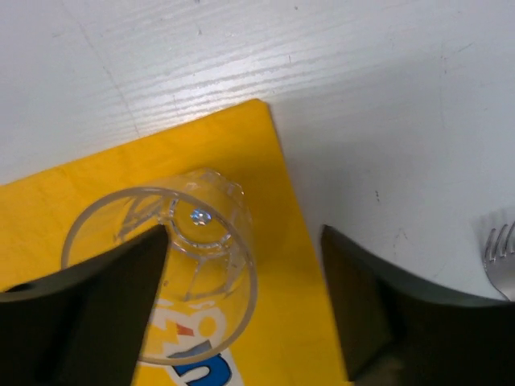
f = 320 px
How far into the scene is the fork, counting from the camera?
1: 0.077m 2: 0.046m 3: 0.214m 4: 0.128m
3

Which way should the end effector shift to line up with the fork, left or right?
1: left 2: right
2

